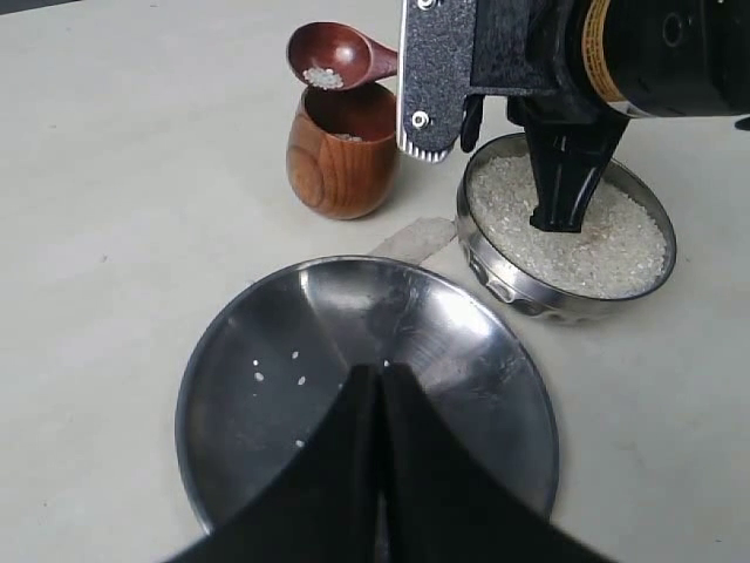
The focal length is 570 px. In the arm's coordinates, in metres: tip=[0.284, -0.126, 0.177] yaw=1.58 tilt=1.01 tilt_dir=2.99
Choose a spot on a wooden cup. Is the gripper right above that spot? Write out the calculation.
Wooden cup: pixel (340, 176)
Where the gripper would land: (274, 559)
Offset right in the picture ~ 0.014 m
Offset up in the picture ~ 0.203 m
Picture right, in the arm's axes = (cos(yaw), sin(yaw)) = (cos(1.58), sin(1.58)) = (-0.009, 1.000)
Picture up, in the arm's axes = (-sin(yaw), cos(yaw)) = (-1.000, -0.009)
Move = offset right * picture right + offset up * picture up = 0.014 * (-0.009, 1.000) + 0.203 * (-1.000, -0.009) = (-0.203, 0.012) m
New position = tip + move = (0.284, -0.126) + (-0.203, 0.012) = (0.081, -0.114) m
Distance to move = sqrt((-0.203)**2 + 0.012**2) = 0.203 m
Lined up (within 0.02 m)? 0.203 >= 0.02, so no
